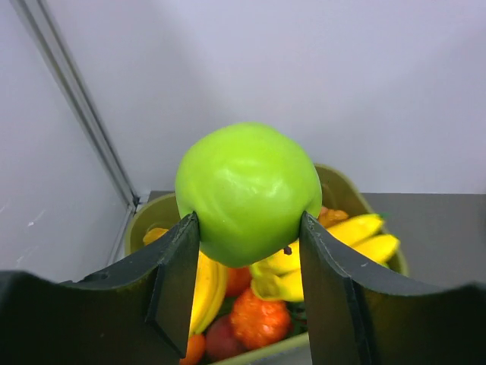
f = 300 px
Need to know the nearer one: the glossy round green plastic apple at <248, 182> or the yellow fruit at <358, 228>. The glossy round green plastic apple
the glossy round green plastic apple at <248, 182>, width About 0.064 m
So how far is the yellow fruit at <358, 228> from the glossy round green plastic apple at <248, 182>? About 0.278 m
